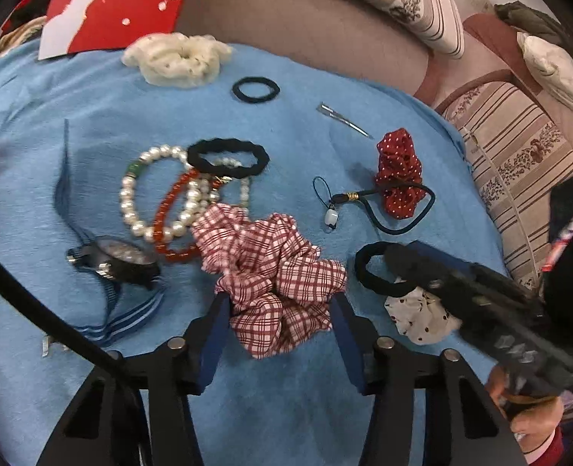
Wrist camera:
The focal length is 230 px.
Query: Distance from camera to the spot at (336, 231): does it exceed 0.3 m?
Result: Nope
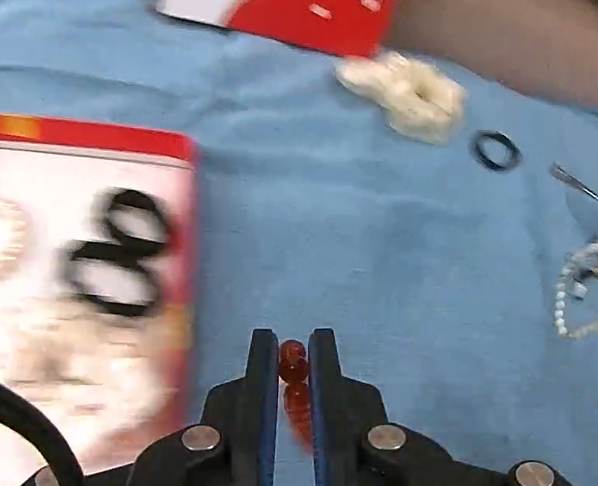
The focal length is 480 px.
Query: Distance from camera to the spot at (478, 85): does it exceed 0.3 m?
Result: Yep
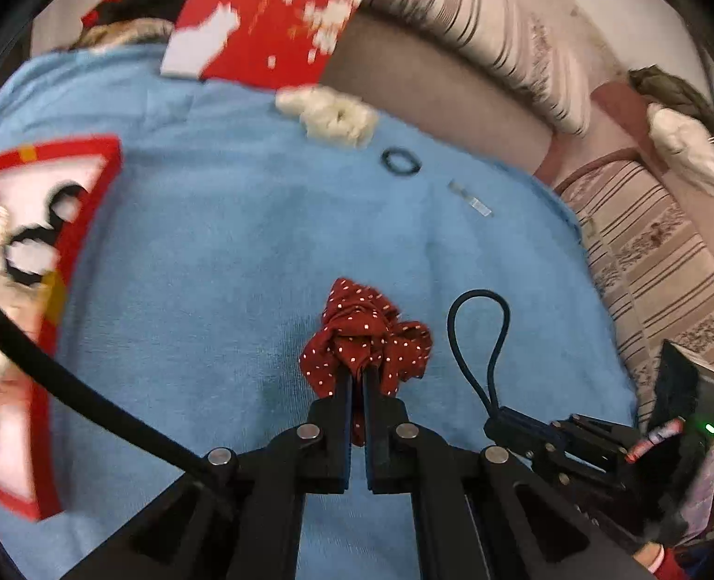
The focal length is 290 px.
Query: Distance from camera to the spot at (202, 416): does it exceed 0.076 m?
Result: Yep
